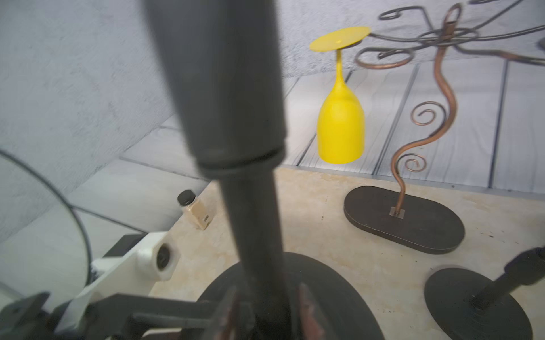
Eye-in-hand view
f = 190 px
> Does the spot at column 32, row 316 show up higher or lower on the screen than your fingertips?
In the image, the spot at column 32, row 316 appears lower than the fingertips.
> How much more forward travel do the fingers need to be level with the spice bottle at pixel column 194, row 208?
33.4 cm in the pointing direction.
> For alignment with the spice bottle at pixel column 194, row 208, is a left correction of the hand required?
yes
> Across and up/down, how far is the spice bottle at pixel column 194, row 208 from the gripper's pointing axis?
It's 19.1 cm left and 18.2 cm down in the gripper's frame.
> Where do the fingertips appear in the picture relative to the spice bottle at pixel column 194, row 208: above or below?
The fingertips appear below the spice bottle at pixel column 194, row 208 in the picture.
